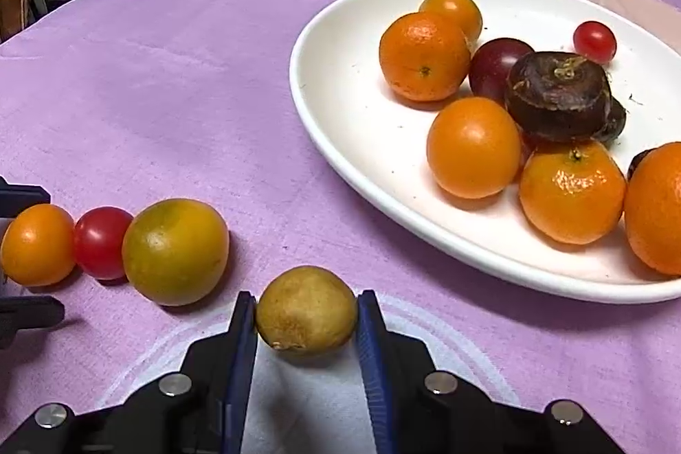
1. Would a person carrying the small dull yellow-brown round fruit near (305, 309) over to the small smooth orange fruit near (38, 245) have to move it toward the right or the left side of the photo?
left
2. Is the small dull yellow-brown round fruit near (305, 309) too broad to fit between fingers with a 0.06 m opening?
No
